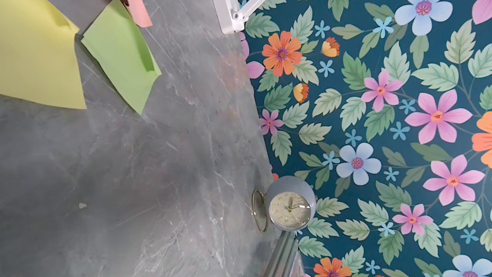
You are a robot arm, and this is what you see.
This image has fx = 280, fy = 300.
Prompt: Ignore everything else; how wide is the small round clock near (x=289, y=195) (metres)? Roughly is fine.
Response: 0.08m

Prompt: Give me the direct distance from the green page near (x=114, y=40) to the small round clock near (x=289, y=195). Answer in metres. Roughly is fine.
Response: 0.34m

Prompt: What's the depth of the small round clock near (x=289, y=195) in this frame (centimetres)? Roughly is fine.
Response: 47cm

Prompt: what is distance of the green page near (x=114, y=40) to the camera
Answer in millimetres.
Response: 250mm

